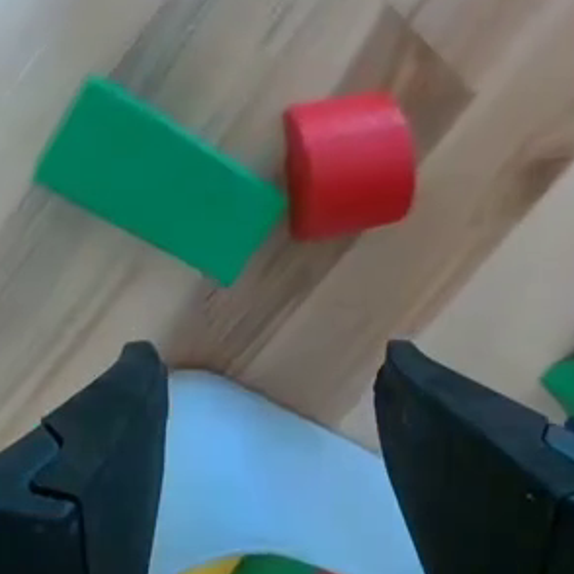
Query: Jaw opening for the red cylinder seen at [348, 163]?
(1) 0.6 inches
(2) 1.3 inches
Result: (2)
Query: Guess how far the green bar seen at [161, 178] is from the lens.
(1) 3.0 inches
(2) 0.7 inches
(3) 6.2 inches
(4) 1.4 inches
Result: (3)
